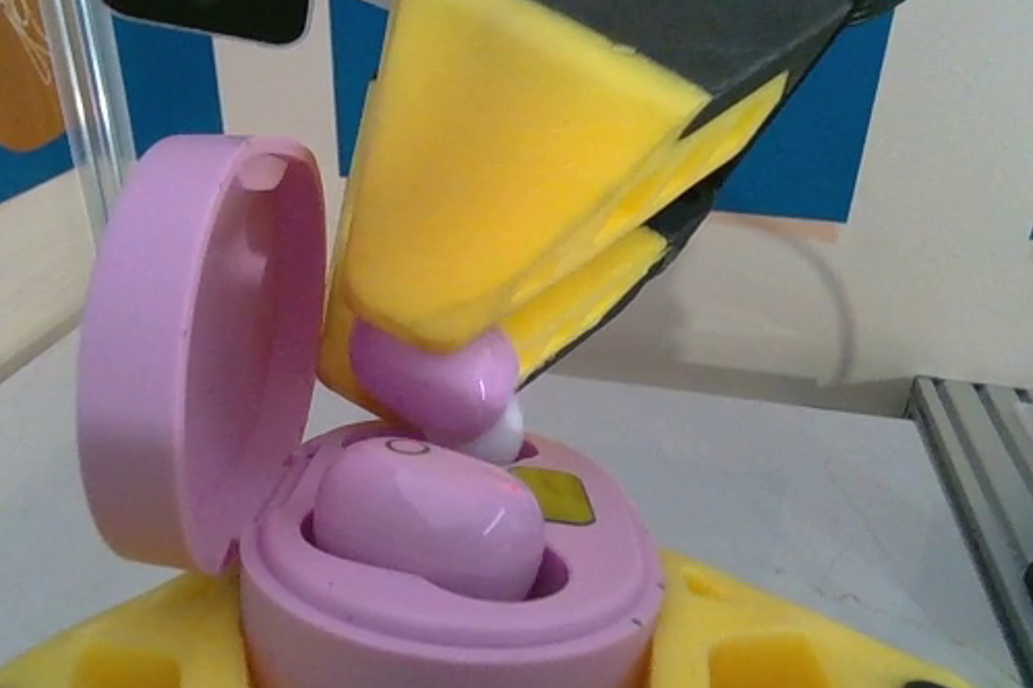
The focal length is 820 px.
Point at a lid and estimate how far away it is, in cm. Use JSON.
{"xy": [183, 361], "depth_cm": 5.7}
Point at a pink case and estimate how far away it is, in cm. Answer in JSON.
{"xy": [441, 651], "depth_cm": 5.9}
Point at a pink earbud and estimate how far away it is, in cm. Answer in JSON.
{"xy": [433, 382], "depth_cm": 8.7}
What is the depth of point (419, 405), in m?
0.088
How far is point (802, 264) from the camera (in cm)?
64.2
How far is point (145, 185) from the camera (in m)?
0.063
